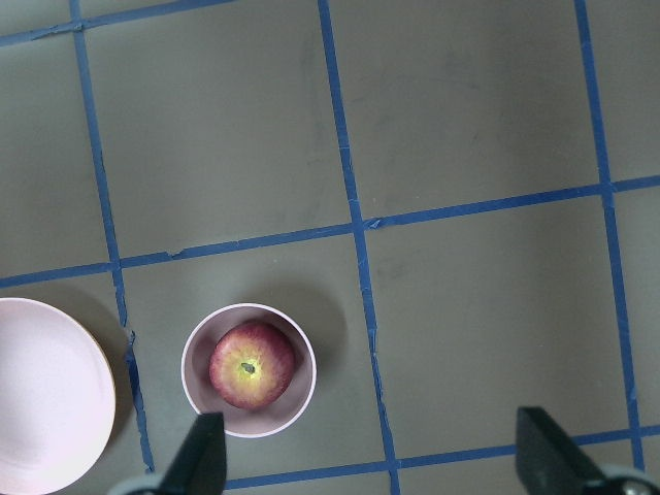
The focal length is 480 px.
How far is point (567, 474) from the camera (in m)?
0.115
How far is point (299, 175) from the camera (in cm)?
46.2
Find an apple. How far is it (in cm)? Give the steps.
Location: (253, 358)
Edges: (221, 395), (283, 334)
Size in the image = sqrt((283 - 221)**2 + (395 - 334)**2) = 87 px
Actual size ~ 7.3 cm
Distance = focal length * actual size / size in the image = 480 * 7.3 / 87 = 40.3 cm
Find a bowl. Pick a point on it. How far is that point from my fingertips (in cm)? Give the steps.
Where the fingertips would meet: pixel (367, 421), depth ~ 16.0 cm
Bowl: pixel (243, 423), depth ~ 43.5 cm
Ahead = object depth - fingertip depth = 43.5 - 16.0 = 27.5 cm
Right of the fingertips ~ -9.2 cm
Down from the fingertips ~ 10.1 cm
Straight-line distance = sqrt(ahead**2 + right**2 + down**2) = sqrt(27.5**2 + (-9.2)**2 + 10.1**2) = 30.7 cm
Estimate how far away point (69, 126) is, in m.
0.471
